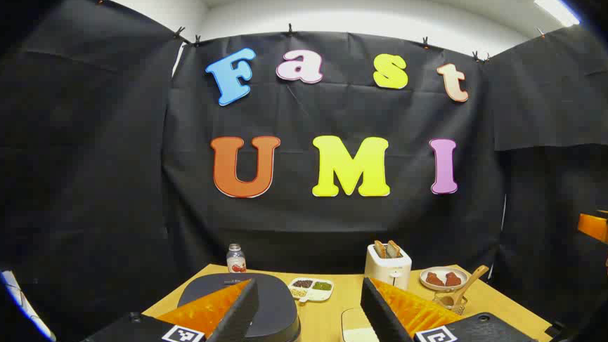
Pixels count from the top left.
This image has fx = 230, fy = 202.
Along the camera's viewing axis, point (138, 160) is 75.7 cm out.
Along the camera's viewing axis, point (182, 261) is 88.5 cm out.
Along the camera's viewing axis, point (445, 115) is 86.1 cm out.
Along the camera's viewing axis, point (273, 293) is 35.1 cm out.
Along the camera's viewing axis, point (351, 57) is 96.2 cm out.
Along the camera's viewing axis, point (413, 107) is 90.1 cm out.
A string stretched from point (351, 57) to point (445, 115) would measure 55.5 cm.
